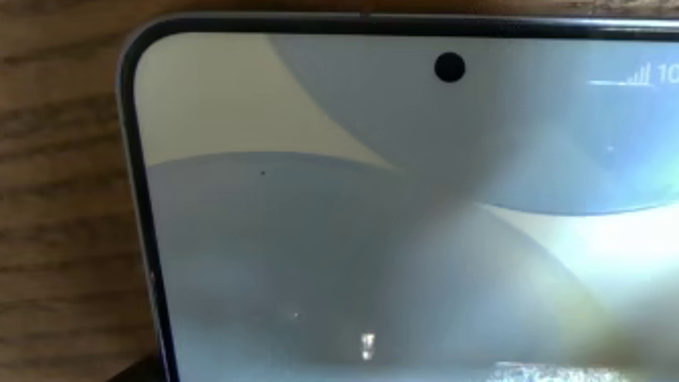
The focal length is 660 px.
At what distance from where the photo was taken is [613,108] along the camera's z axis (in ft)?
0.24

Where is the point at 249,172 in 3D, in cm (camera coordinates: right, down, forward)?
(-1.0, -0.2, 8.3)

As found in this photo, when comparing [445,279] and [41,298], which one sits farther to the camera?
[41,298]

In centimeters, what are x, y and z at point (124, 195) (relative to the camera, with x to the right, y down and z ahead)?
(-2.8, 0.0, 9.5)

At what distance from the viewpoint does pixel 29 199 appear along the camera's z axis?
9.8 cm

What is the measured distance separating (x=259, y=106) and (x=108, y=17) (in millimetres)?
23

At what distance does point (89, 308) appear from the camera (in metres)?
0.10

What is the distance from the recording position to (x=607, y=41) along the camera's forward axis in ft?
0.23

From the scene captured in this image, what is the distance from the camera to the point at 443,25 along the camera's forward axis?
0.246ft

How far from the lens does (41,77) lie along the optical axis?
9.0cm

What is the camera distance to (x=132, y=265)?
0.325 feet

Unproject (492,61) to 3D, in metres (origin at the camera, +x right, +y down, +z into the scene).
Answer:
(0.017, -0.015, 0.073)

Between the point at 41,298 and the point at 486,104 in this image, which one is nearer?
the point at 486,104

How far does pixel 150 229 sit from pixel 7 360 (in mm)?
38

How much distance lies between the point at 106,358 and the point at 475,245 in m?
0.06

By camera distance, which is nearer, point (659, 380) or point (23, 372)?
point (659, 380)

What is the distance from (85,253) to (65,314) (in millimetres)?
11

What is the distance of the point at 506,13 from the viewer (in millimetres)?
77

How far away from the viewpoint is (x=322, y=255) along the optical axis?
85mm

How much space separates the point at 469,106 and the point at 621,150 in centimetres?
1.9
